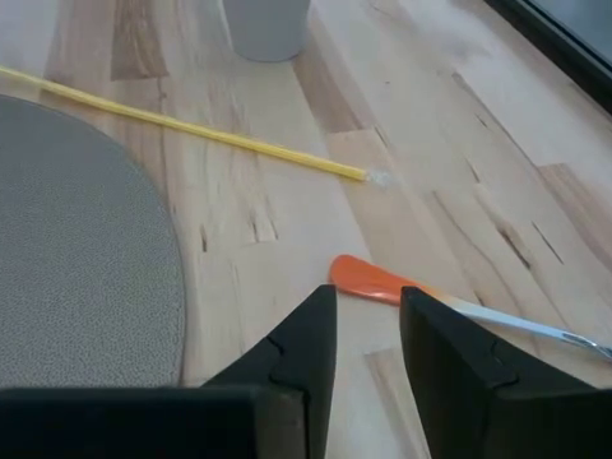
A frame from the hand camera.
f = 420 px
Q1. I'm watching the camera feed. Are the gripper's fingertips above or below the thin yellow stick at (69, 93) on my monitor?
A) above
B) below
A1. B) below

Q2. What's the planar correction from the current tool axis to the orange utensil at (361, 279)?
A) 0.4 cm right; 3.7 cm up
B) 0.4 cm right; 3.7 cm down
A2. B) 0.4 cm right; 3.7 cm down

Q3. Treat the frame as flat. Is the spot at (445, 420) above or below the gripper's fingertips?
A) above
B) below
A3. B) below

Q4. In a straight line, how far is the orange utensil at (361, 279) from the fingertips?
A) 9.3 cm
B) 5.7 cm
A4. A) 9.3 cm

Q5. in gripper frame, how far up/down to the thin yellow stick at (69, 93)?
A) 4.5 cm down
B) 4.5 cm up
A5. B) 4.5 cm up

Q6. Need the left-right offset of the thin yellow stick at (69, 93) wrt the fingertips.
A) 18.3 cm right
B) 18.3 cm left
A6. B) 18.3 cm left

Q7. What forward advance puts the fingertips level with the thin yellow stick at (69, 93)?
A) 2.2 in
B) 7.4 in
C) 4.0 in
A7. B) 7.4 in

